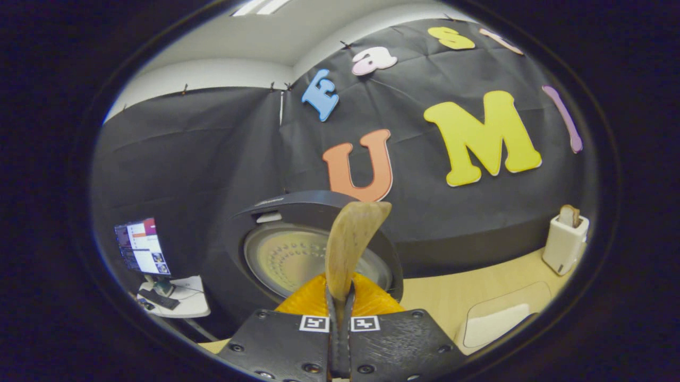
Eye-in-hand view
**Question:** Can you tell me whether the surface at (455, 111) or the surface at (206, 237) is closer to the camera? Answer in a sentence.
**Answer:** Of the surface at (455, 111) and the surface at (206, 237), the shallower in depth is the surface at (455, 111).

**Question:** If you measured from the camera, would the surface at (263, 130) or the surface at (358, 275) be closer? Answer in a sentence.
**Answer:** Of the surface at (263, 130) and the surface at (358, 275), the camera is closer to the surface at (358, 275).

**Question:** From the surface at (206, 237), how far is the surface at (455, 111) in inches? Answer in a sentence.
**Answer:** The distance of the surface at (206, 237) from the surface at (455, 111) is about 48.2 in.

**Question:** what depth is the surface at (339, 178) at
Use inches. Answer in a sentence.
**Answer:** Seen from the camera, the surface at (339, 178) lies at a depth of 29.4 in.

